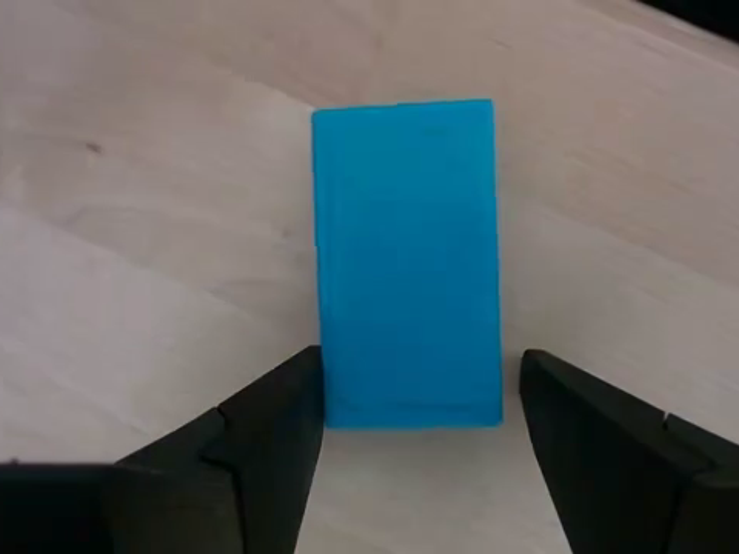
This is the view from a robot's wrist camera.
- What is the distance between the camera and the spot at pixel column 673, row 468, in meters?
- 0.06 meters, roughly.
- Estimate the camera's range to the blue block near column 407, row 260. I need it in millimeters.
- Estimated at 90 millimeters.
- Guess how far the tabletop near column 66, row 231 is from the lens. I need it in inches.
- It's about 4 inches away.
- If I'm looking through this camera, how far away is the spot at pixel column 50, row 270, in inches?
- It's roughly 4 inches from the lens.
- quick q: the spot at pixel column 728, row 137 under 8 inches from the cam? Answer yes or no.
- Yes
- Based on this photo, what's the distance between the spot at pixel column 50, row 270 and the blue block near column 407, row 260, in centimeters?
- Roughly 8 centimeters in a straight line.
